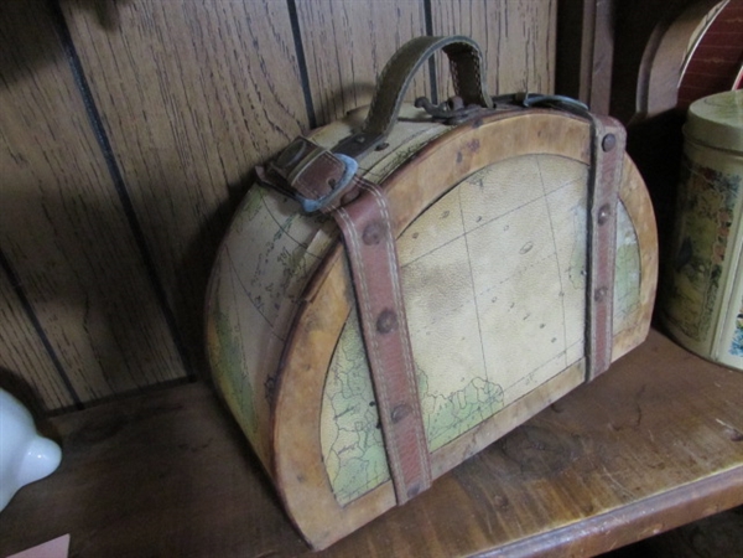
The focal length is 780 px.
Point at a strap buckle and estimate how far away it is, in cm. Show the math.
Location: (310, 175)
Opposite edges: (256, 168), (353, 182)
Size in the image = √((353 − 256)² + (182 − 168)²) = 98 px
Actual size ≈ 5.5 cm
Depth = focal length × actual size / size in the image = 780 × 5.5 / 98 = 43.8 cm
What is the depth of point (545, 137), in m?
0.468
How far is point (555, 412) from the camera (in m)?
0.557
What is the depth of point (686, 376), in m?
0.568
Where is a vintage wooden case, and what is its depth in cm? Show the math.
Location: (452, 289)
Opposite edges: (240, 427), (627, 159)
Size in the image = √((627 − 240)² + (427 − 159)²) = 471 px
Actual size ≈ 28.2 cm
Depth = focal length × actual size / size in the image = 780 × 28.2 / 471 = 46.7 cm
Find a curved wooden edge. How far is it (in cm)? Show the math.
Location: (337, 308)
Opposite edges: (289, 512), (515, 114)
Size in the image = √((515 − 289)² + (512 − 114)²) = 458 px
Actual size ≈ 25.7 cm
Depth = focal length × actual size / size in the image = 780 × 25.7 / 458 = 43.8 cm
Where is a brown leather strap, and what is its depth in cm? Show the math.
Location: (370, 292)
Opposite edges: (313, 143), (427, 485)
Size in the image = √((427 − 313)² + (485 − 143)²) = 360 px
Actual size ≈ 20.2 cm
Depth = focal length × actual size / size in the image = 780 × 20.2 / 360 = 43.8 cm
